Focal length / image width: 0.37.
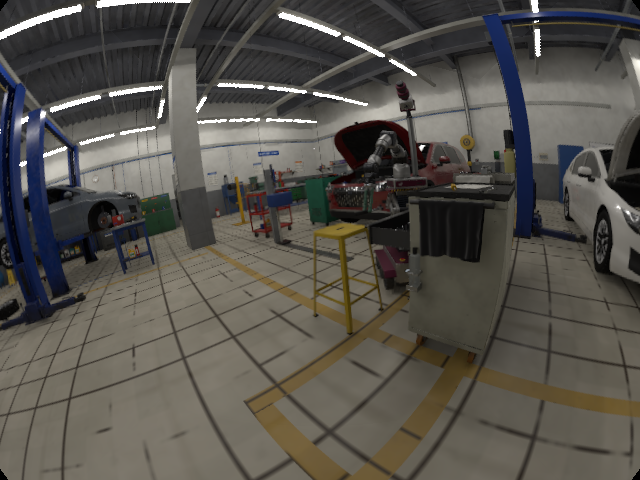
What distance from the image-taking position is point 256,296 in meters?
2.146

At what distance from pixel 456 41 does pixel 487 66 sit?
7.494 feet

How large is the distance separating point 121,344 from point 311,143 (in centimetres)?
1293.9

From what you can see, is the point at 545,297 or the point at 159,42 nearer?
the point at 545,297

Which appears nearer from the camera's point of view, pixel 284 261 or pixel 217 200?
pixel 284 261

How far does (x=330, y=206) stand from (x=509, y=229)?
11.258 feet

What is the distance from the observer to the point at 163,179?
793.1cm

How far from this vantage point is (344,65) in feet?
16.490

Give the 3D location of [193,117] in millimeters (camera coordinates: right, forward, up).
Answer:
(-2554, 3875, 2474)

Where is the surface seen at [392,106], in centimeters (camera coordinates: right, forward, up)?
(303.9, 854.2, 559.5)

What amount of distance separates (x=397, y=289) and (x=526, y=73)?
8.677 m

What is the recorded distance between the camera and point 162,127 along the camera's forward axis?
7472 millimetres

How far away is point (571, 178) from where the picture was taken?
2440 millimetres

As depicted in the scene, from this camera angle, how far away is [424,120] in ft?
25.416

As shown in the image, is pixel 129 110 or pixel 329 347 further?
pixel 129 110

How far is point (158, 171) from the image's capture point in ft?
25.372

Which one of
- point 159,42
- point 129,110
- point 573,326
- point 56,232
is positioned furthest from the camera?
point 129,110

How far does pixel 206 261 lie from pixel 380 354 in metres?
3.102

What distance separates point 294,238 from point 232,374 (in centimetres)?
311.4

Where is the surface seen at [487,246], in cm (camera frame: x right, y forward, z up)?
(68.1, 79.8, -2.6)

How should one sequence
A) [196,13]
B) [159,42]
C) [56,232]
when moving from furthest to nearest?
1. [159,42]
2. [56,232]
3. [196,13]

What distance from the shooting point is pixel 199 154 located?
411.7 centimetres

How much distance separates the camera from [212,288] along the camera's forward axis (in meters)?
2.414
